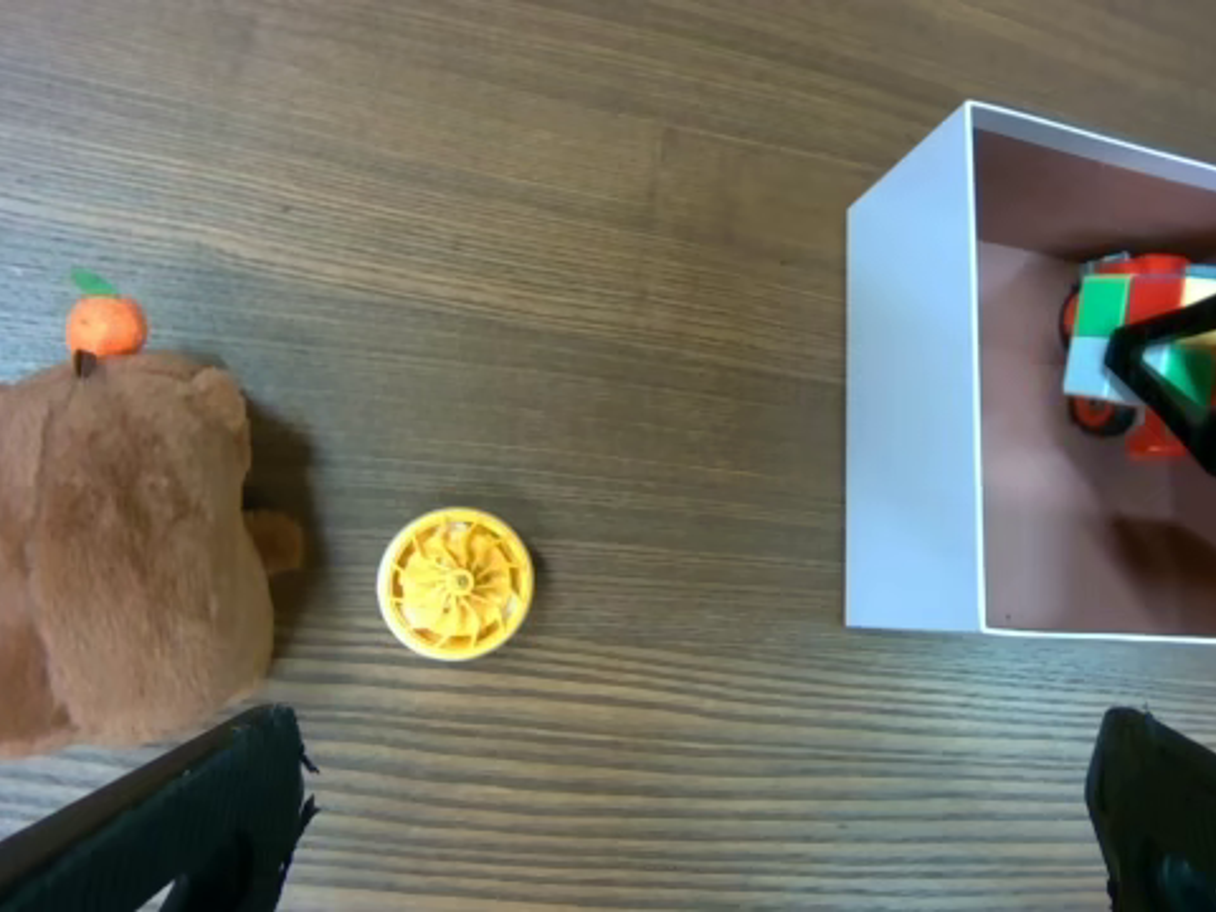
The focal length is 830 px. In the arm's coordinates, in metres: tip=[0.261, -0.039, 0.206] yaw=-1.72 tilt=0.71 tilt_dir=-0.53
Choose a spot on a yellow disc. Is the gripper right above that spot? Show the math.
Yellow disc: at (454, 568)
Going straight down, the gripper lands at: (515, 657)
Gap right in the picture ≈ -0.024 m
Gap up in the picture ≈ 0.030 m
Picture right, in the arm's axes = (cos(yaw), sin(yaw)) = (cos(-1.72), sin(-1.72)) = (-0.149, -0.989)
Picture up, in the arm's axes = (-sin(yaw), cos(yaw)) = (0.989, -0.149)
Move = gap right × picture right + gap up × picture up = -0.024 × (-0.149, -0.989) + 0.030 × (0.989, -0.149) = (0.033, 0.019) m
Target = tip + move = (0.261, -0.039) + (0.033, 0.019) = (0.294, -0.020) m
Distance to move = √(0.033² + 0.019²) = 0.038 m
Lined up (within 0.02 m)? 0.038 ≥ 0.02, so no
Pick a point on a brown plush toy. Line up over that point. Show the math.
Brown plush toy: at (100, 558)
Going straight down, the gripper lands at: (515, 657)
Gap right in the picture ≈ -0.108 m
Gap up in the picture ≈ 0.027 m
Picture right, in the arm's axes = (cos(yaw), sin(yaw)) = (cos(-1.72), sin(-1.72)) = (-0.149, -0.989)
Picture up, in the arm's axes = (-sin(yaw), cos(yaw)) = (0.989, -0.149)
Move = gap right × picture right + gap up × picture up = -0.108 × (-0.149, -0.989) + 0.027 × (0.989, -0.149) = (0.043, 0.103) m
Target = tip + move = (0.261, -0.039) + (0.043, 0.103) = (0.304, 0.064) m
Distance to move = √(0.043² + 0.103²) = 0.112 m
Lined up before moving (within 0.02 m)? 0.112 ≥ 0.02, so no
